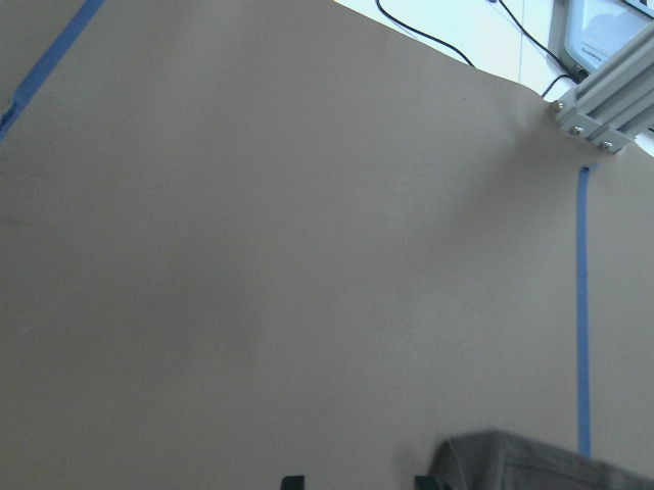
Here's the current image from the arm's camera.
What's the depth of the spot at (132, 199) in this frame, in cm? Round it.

28 cm

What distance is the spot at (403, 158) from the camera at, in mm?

361 mm

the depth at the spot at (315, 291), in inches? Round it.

12 in

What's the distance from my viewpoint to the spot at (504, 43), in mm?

607 mm

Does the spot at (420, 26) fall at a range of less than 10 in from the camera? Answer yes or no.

no

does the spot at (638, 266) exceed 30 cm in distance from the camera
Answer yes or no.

yes

